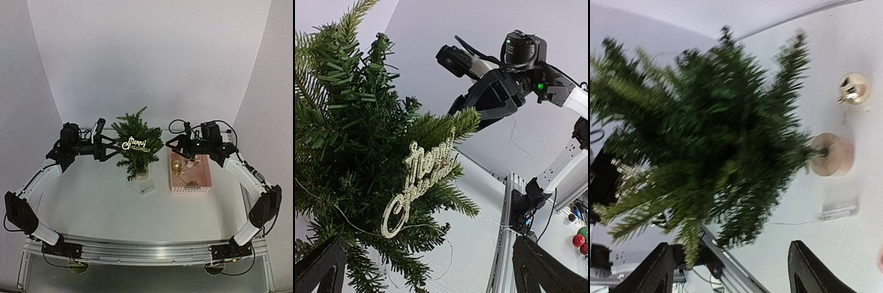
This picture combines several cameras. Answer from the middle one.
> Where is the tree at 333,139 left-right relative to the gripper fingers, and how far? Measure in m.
0.065 m to the left
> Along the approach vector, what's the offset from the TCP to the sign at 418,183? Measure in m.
0.059 m
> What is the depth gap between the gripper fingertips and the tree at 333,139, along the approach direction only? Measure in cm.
5.5 cm
